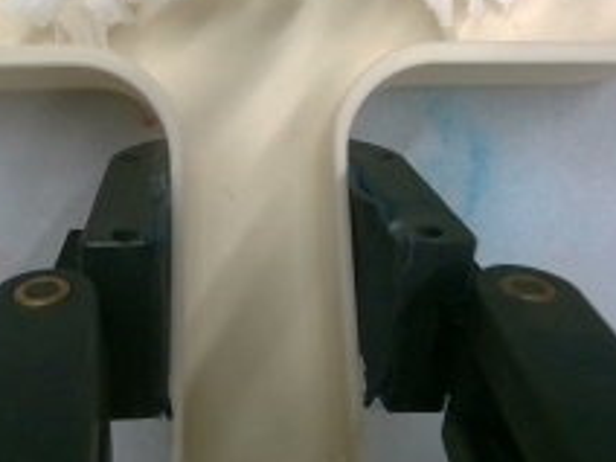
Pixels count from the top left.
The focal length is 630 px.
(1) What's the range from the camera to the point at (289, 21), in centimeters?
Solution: roughly 10.2cm
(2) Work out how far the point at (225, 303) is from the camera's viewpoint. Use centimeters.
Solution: roughly 9.6cm
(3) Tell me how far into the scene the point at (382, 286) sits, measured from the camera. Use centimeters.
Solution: roughly 7.8cm
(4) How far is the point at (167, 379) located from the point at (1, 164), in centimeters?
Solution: roughly 5.8cm
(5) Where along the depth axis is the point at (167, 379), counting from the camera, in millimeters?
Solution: roughly 72mm
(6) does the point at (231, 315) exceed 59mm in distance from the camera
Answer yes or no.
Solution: yes
